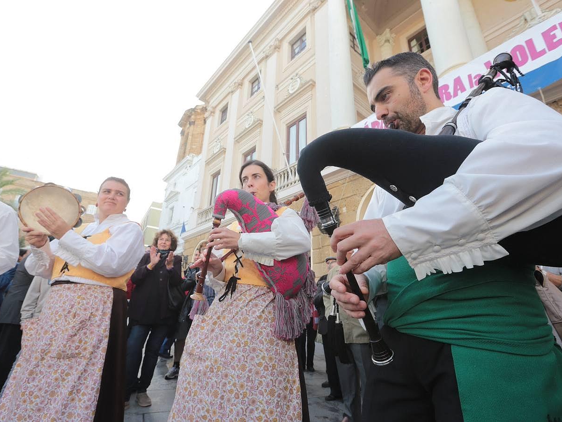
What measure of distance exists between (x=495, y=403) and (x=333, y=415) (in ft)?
9.30

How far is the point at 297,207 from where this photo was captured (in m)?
8.97

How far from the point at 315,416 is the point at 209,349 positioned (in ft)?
6.57

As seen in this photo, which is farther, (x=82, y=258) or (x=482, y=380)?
(x=82, y=258)

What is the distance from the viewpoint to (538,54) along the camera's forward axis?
447cm

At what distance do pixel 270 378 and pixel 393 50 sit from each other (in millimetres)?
12056

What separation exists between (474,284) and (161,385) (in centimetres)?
424

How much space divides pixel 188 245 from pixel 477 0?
14699 mm

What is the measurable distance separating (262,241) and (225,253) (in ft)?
1.62

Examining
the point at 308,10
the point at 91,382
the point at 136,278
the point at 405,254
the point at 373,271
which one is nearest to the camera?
the point at 405,254

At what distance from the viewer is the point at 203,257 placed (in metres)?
1.78

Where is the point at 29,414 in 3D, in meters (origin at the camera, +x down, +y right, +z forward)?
(1.28, -1.59, 1.82)

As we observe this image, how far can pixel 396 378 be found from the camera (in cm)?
89

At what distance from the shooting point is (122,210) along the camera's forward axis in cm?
267

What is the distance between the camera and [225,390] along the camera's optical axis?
1.51 m

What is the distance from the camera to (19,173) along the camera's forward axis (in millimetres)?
40053

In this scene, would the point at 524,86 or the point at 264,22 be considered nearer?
the point at 524,86

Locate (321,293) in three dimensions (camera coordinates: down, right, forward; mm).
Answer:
(1117, 550, 3932)

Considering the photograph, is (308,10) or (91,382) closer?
(91,382)

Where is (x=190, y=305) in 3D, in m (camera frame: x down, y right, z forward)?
(1.38, -1.34, 4.26)

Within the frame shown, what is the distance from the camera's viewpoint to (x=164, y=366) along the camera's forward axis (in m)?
5.04

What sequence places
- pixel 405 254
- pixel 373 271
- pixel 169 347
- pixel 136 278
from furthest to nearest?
pixel 169 347 > pixel 136 278 > pixel 373 271 > pixel 405 254

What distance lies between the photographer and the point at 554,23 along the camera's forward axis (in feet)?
14.2
